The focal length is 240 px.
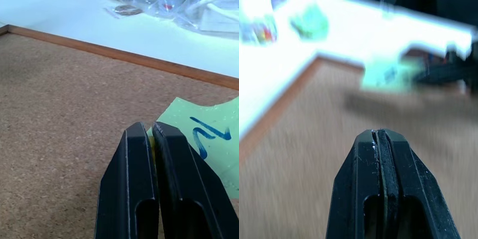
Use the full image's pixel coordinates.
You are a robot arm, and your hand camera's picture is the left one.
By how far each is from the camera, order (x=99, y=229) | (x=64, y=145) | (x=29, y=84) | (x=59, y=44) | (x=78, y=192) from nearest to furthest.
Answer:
(x=99, y=229), (x=78, y=192), (x=64, y=145), (x=29, y=84), (x=59, y=44)

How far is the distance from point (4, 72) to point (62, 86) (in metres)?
0.073

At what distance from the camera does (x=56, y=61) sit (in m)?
0.273

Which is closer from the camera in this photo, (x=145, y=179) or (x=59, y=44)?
(x=145, y=179)

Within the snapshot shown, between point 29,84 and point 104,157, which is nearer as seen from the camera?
point 104,157

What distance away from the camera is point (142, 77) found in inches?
9.67

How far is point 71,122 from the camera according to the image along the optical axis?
194 mm

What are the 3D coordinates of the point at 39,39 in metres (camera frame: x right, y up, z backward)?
(-0.108, 0.108, -0.322)

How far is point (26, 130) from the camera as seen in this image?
0.615ft

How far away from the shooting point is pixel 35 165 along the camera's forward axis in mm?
162

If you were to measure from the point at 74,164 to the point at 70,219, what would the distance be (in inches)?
1.52

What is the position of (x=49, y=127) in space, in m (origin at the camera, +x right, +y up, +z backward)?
(-0.055, -0.006, -0.190)

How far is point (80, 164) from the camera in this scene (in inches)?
6.41

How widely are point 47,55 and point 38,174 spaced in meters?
0.172

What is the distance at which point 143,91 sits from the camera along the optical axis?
22.6 cm

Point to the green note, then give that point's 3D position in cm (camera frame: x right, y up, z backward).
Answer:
(218,139), at (5.1, -1.0, -12.3)

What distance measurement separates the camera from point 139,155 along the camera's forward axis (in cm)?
7.2
